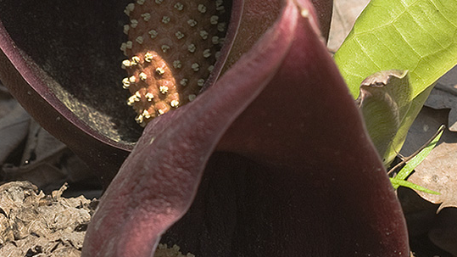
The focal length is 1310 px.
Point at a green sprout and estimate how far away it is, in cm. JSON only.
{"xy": [414, 164], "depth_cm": 27.3}
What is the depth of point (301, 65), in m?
0.205
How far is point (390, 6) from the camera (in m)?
0.256
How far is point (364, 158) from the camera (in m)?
0.216
